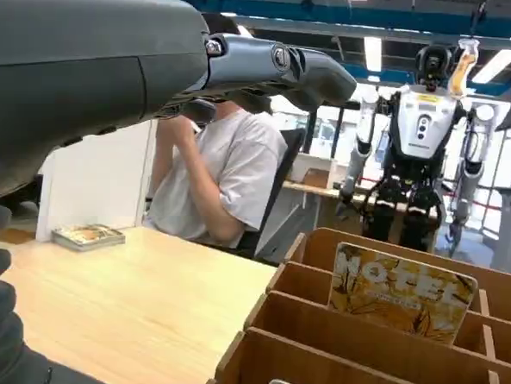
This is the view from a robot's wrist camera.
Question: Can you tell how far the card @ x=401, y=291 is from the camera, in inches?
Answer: 5.3 inches

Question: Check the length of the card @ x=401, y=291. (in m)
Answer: 0.047 meters

